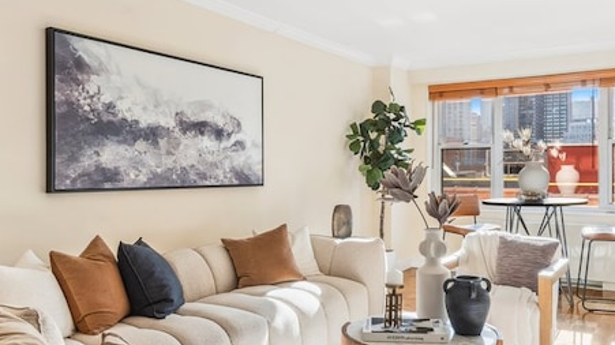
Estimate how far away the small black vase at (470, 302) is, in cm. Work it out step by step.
Edges: (467, 275), (467, 337)
Actual span ~ 27.6 cm
Apparent span = 337 - 275 = 62 px
Focal length ~ 590 px
Distance = focal length * actual span / apparent span = 590 * 27.6 / 62 = 262.6 cm
